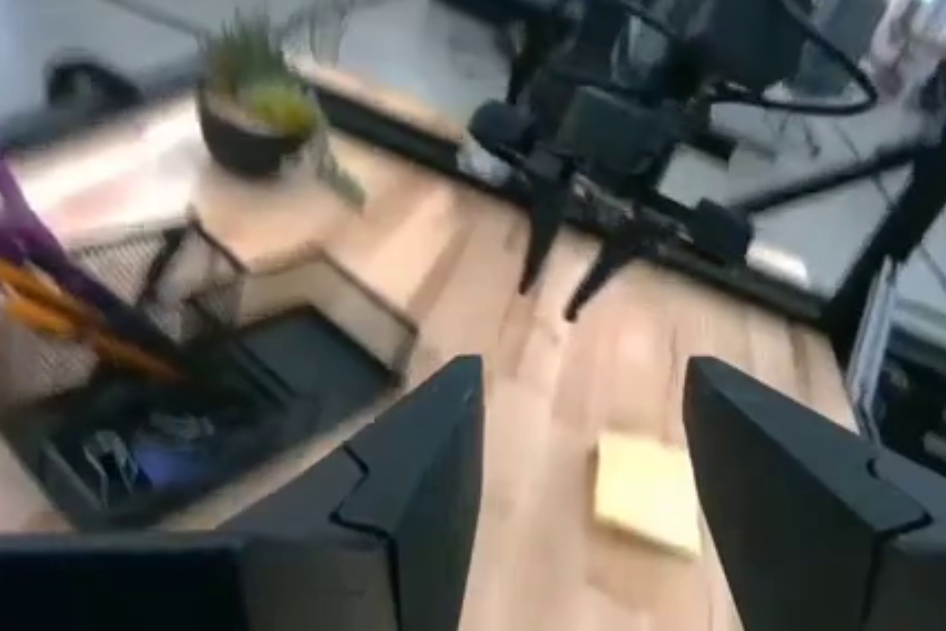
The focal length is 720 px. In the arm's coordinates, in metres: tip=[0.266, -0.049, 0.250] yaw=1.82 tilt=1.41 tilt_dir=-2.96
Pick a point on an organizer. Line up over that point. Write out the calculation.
Organizer: at (295, 357)
Spot straight below the gripper: below the image
Error right in the image ≈ -0.069 m
Error up in the image ≈ 0.275 m
Image right, in the arm's axes = (cos(yaw), sin(yaw)) = (cos(1.82), sin(1.82)) = (-0.247, 0.969)
Image up, in the arm's axes = (-sin(yaw), cos(yaw)) = (-0.969, -0.247)
Move = error right * image right + error up * image up = -0.069 * (-0.247, 0.969) + 0.275 * (-0.969, -0.247) = (-0.249, -0.135) m
Target = tip + move = (0.266, -0.049) + (-0.249, -0.135) = (0.017, -0.184) m
Length of the move = sqrt((-0.249)^2 + (-0.135)^2) = 0.283 m
Lined up already (within 0.02 m)? 0.283 >= 0.02, so no
